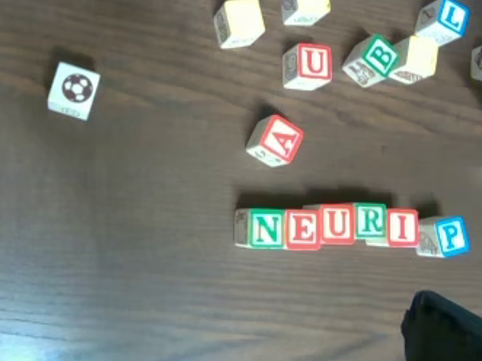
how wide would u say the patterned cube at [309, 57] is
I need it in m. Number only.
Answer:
0.039
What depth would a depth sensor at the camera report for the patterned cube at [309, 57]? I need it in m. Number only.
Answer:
0.387
